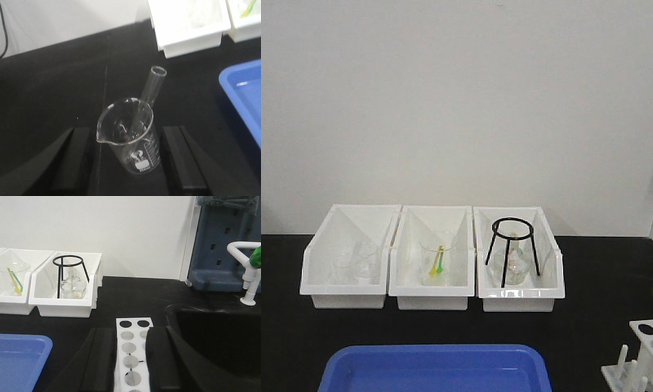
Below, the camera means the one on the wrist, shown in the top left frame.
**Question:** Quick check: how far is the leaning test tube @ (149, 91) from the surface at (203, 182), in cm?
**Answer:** Around 17.2 cm, point to point.

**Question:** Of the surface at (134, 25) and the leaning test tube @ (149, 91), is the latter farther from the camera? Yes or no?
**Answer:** No

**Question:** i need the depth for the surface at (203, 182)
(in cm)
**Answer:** Close to 7.1 cm.

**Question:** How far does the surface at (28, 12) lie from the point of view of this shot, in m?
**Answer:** Roughly 0.687 m.

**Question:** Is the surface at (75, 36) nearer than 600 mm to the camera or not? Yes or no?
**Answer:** No

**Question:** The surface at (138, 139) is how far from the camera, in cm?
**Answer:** Approximately 24.8 cm.

